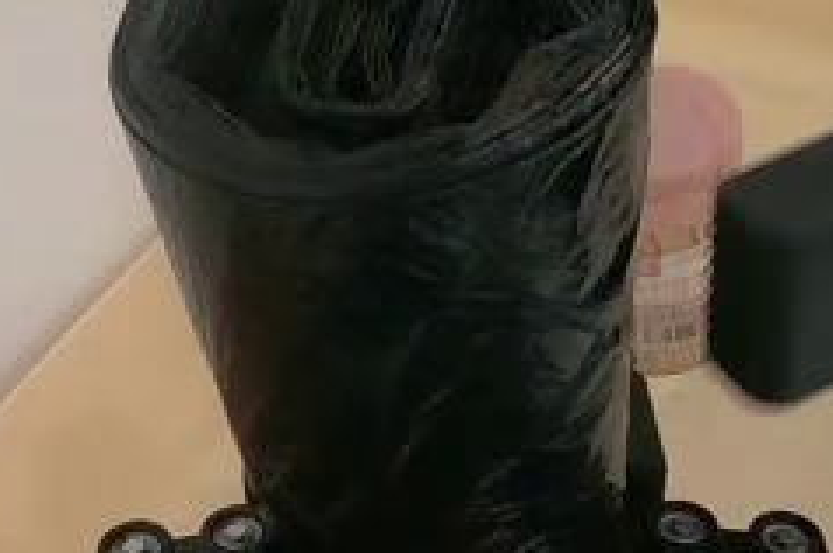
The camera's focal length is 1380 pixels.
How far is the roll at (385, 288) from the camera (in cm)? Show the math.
Physical size ≈ 4.0 cm
Edges: (183, 288), (631, 288)
Size in pixels = 631 − 183 = 448 px
Distance from the camera = focal length × physical size / size in pixels = 1380 × 4.0 / 448 = 12.3 cm
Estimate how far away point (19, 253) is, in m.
0.345
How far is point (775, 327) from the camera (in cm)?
9.3
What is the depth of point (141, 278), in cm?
37.3
